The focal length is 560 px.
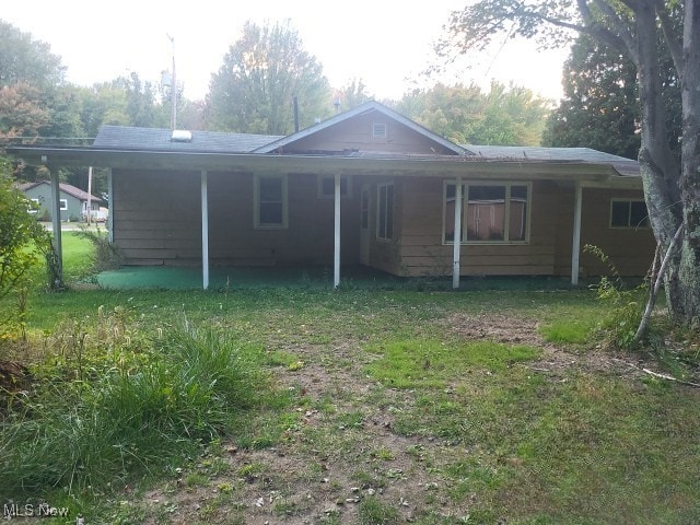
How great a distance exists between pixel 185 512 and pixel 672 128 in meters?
24.6

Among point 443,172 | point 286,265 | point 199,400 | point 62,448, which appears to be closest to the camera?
point 62,448

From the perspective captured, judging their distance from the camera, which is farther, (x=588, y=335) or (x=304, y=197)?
(x=304, y=197)

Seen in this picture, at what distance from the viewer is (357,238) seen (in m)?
14.7

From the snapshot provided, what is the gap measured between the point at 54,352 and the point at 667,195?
23.2 feet

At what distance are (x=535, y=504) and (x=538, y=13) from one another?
28.1 feet

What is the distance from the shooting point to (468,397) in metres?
4.70

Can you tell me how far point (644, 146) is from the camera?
24.1 ft

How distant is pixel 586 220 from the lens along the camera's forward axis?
12703 mm

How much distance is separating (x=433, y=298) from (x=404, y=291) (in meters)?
0.80

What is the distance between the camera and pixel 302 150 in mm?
14117

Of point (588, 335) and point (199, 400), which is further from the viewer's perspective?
point (588, 335)

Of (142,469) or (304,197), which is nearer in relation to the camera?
(142,469)

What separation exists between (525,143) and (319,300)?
36.8 m

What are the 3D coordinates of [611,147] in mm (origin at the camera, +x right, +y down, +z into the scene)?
(11349, -4999, 24312)

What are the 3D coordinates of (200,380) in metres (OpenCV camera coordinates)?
(-1.12, 0.88, 4.21)

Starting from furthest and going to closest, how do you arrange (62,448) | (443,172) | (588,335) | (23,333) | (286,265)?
(286,265)
(443,172)
(588,335)
(23,333)
(62,448)

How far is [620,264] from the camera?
42.3 ft

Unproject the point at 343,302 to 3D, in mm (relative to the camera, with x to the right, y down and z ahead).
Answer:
(-99, 656, 9227)

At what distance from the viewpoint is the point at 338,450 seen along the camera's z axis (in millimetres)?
3711

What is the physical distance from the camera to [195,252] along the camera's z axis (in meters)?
13.6

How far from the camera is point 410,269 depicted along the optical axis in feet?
38.9

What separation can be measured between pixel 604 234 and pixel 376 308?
22.7 feet
